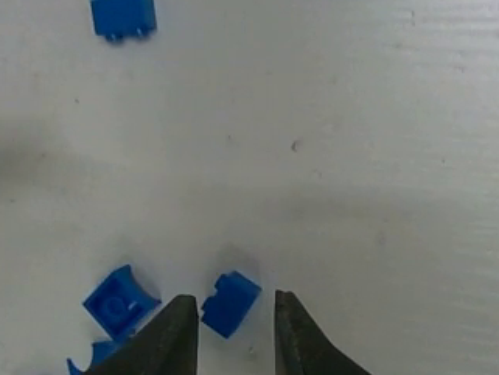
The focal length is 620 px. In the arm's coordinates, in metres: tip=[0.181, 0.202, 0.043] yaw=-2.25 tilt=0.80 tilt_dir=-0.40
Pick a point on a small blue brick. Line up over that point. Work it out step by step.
Small blue brick: pixel (224, 311)
Where the gripper would land: (260, 287)
Gap right in the picture ≈ -0.011 m
Gap up in the picture ≈ -0.007 m
Picture right, in the arm's axes = (cos(yaw), sin(yaw)) = (cos(-2.25), sin(-2.25)) = (-0.628, -0.778)
Picture up, in the arm's axes = (-sin(yaw), cos(yaw)) = (0.778, -0.628)
Move = gap right · picture right + gap up · picture up = -0.011 · (-0.628, -0.778) + (-0.007) · (0.778, -0.628) = (0.001, 0.013) m
Target = tip + move = (0.181, 0.202) + (0.001, 0.013) = (0.182, 0.215) m
Length of the move = √(0.001² + 0.013²) = 0.013 m
Lined up before the move (within 0.02 m)? 0.013 < 0.02, so yes
